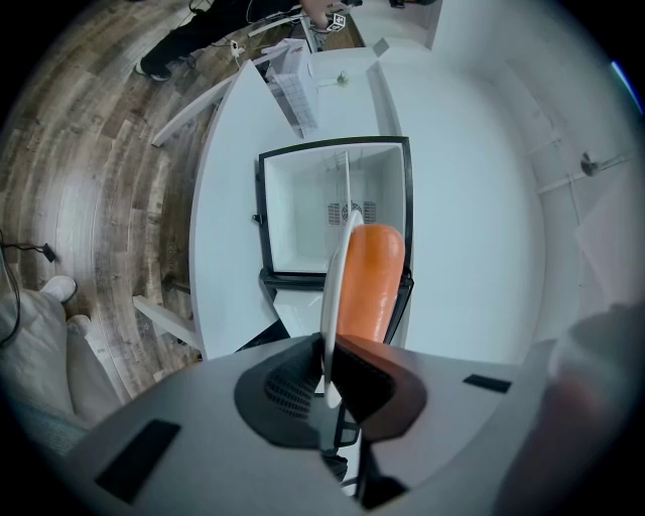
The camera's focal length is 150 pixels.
- lens-to-point at (285, 132) distance: 58.9 centimeters.
- sensor-to-point at (420, 335) distance: 89.6 centimeters.
- lens-to-point at (428, 295) distance: 85.7 centimeters.
- depth at the point at (275, 188): 47.9 centimeters.
- camera range to the point at (307, 117): 102.7 centimeters.
- the point at (351, 172) camera distance: 55.7 centimeters.
